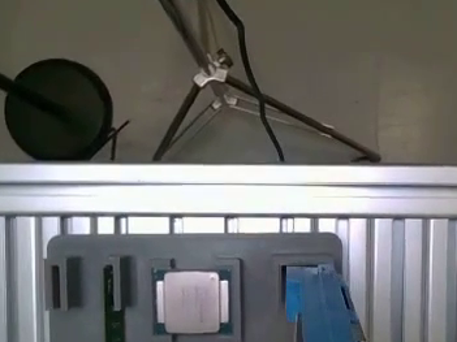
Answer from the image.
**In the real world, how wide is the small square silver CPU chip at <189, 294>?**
Approx. 40 millimeters

